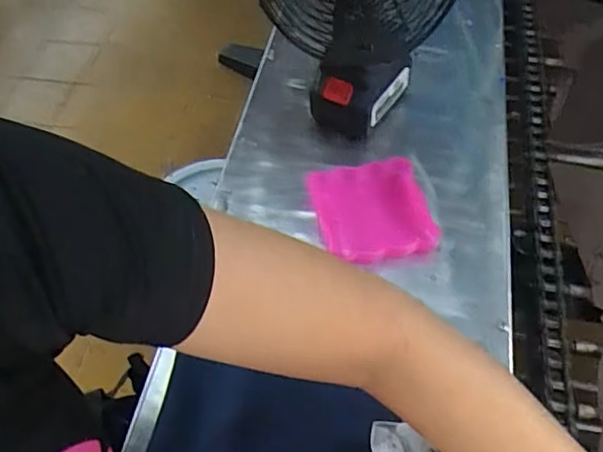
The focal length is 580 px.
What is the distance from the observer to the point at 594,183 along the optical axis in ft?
1.997

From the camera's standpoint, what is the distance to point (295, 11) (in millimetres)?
593

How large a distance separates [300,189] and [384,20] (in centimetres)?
18.0

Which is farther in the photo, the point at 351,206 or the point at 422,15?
the point at 351,206

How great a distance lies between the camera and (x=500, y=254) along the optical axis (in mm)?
543

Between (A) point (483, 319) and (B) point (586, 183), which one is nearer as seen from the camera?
(A) point (483, 319)

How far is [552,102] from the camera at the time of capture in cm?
69.5

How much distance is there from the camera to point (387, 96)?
2.053 feet

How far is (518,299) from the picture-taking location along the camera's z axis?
0.547 metres

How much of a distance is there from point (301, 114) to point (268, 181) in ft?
0.362

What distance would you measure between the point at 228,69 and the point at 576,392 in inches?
62.67

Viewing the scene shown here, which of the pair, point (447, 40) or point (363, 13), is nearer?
point (363, 13)

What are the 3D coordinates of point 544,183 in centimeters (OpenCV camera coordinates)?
(25.8, -4.5, 61.2)

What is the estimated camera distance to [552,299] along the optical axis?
1.761 ft

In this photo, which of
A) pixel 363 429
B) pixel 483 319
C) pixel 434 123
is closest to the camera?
pixel 363 429

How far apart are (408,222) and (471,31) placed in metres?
0.335

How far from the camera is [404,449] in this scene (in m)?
0.403

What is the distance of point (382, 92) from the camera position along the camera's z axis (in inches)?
23.70

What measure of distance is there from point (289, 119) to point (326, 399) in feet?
1.156

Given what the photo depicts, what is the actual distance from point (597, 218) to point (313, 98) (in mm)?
317

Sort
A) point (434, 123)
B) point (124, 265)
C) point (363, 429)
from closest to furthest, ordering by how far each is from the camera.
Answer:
point (124, 265) < point (363, 429) < point (434, 123)

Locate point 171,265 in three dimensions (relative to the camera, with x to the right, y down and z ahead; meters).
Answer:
(-0.055, 0.017, 0.243)

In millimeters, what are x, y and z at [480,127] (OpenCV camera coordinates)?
(195, -107, 630)
